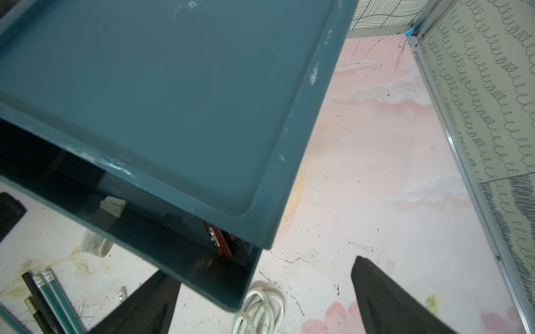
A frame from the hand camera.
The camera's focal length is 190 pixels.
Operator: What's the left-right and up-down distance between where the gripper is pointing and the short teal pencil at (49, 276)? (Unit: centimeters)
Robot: left 31.0; down 16.7
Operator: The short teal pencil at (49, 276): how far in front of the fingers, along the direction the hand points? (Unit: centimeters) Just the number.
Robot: 10.6
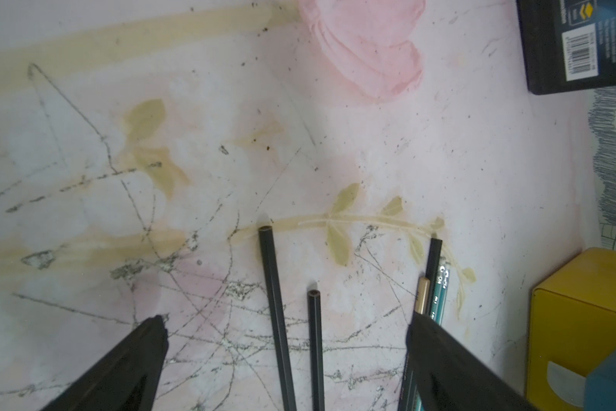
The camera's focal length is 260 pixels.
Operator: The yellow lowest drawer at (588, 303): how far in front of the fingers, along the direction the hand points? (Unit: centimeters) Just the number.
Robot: 12.6
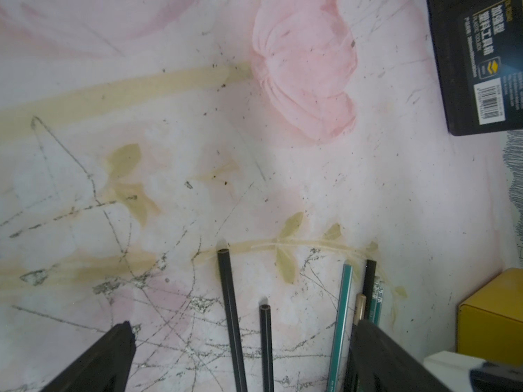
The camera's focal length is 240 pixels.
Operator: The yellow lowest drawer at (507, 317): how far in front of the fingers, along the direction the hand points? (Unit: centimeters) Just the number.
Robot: 12.8
